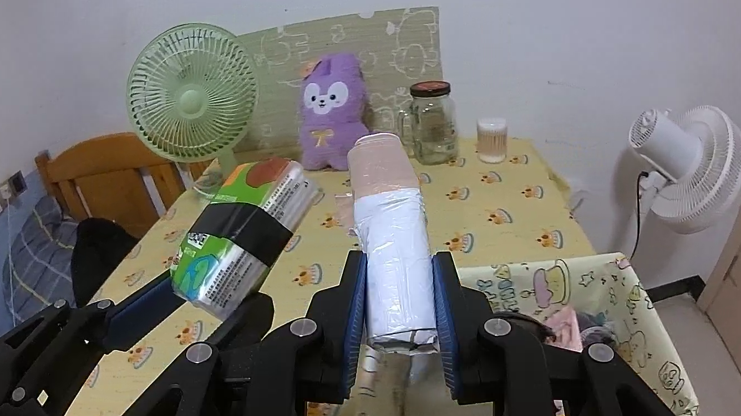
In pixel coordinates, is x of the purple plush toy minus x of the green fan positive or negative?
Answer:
positive
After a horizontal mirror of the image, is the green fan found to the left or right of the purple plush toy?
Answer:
right
